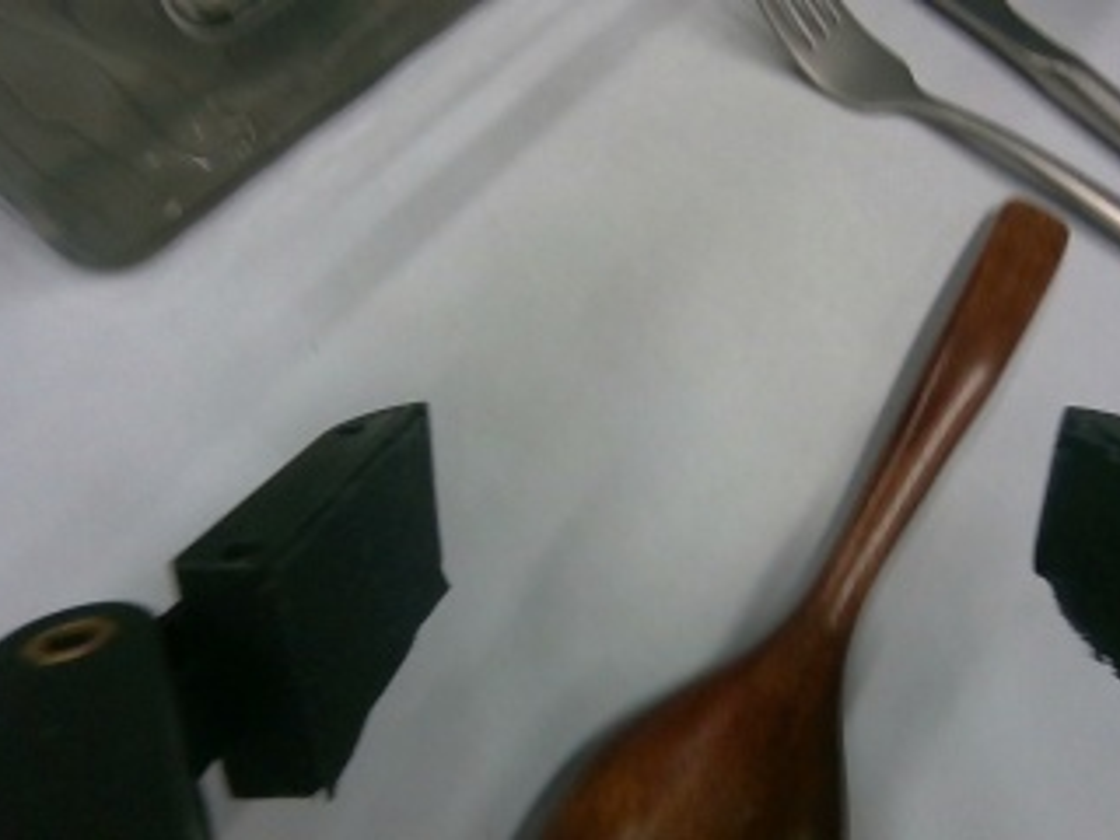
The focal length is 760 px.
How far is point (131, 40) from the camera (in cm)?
11.0
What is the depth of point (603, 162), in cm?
16.0
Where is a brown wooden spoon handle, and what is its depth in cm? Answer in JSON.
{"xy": [1020, 253], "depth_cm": 15.5}
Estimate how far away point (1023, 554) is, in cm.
13.8
